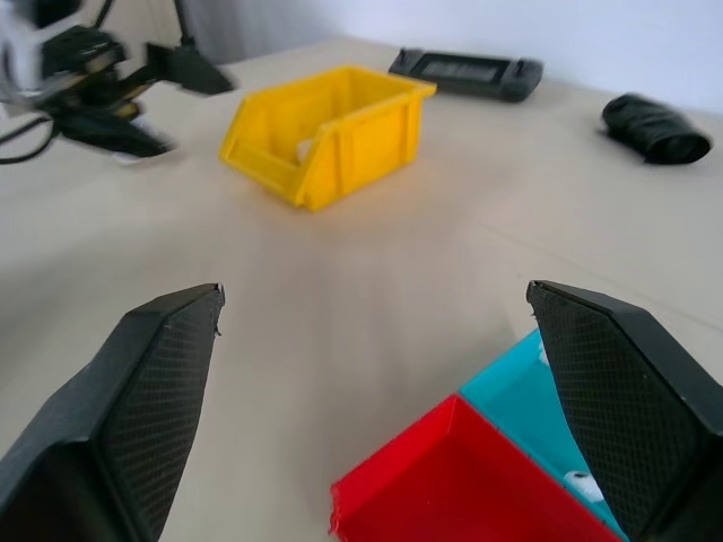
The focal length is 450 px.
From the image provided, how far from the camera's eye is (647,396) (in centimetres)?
6.3

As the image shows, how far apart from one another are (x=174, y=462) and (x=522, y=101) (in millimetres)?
674

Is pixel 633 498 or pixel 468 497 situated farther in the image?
pixel 468 497

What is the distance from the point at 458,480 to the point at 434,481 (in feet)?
0.037

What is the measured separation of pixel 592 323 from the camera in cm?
7.7

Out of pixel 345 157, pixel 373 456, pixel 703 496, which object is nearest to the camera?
pixel 703 496

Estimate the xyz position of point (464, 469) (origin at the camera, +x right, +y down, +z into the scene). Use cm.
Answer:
(5.3, 9.6, 21.7)

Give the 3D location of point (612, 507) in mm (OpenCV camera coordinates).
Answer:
(42, 38, 72)

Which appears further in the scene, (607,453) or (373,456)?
(373,456)

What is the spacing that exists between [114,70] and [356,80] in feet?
0.853

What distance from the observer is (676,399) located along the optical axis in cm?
5.8

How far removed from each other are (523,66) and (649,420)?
68.1 centimetres

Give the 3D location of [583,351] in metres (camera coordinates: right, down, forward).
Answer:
(0.041, 0.014, 0.080)

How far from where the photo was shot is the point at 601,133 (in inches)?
21.22

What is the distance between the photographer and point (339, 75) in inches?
18.66

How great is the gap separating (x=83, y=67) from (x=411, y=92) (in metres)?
0.268

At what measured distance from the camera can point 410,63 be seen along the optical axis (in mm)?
679

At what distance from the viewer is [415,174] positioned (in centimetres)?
49.4

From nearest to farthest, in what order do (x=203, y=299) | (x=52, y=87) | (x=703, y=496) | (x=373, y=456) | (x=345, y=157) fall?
(x=703, y=496)
(x=203, y=299)
(x=373, y=456)
(x=52, y=87)
(x=345, y=157)

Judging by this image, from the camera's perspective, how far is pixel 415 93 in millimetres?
421

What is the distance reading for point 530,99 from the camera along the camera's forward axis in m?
0.648

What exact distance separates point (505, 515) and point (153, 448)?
185 mm
